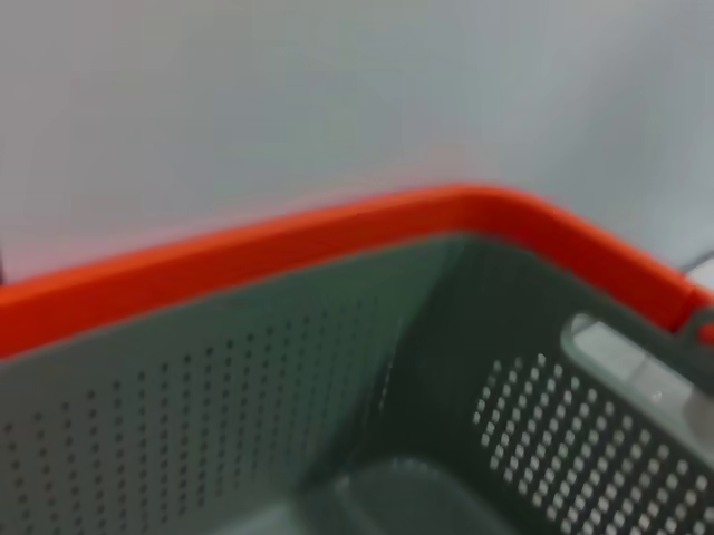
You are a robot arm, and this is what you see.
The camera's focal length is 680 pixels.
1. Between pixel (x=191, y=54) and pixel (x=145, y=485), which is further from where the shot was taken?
pixel (x=145, y=485)
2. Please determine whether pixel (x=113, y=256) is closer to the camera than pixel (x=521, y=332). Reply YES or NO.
YES
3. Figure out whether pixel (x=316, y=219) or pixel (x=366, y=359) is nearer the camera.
pixel (x=316, y=219)
